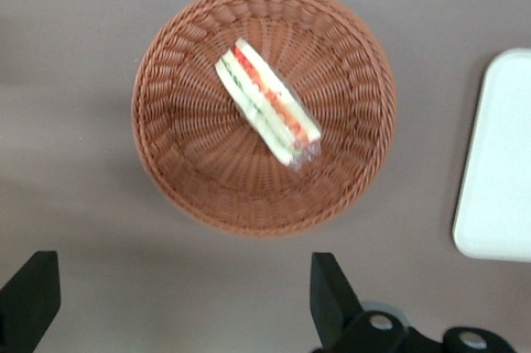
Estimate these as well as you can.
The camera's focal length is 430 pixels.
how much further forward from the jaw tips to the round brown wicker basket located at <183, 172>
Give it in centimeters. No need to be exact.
Around 36 cm forward.
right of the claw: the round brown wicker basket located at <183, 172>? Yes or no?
no
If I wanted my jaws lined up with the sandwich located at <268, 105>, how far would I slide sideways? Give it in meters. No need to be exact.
Best guess: 0.06 m to the right.
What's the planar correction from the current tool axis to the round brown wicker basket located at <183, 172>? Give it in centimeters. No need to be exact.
Shift 3 cm to the left and 7 cm down.
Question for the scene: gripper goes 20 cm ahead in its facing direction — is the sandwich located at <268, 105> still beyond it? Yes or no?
yes
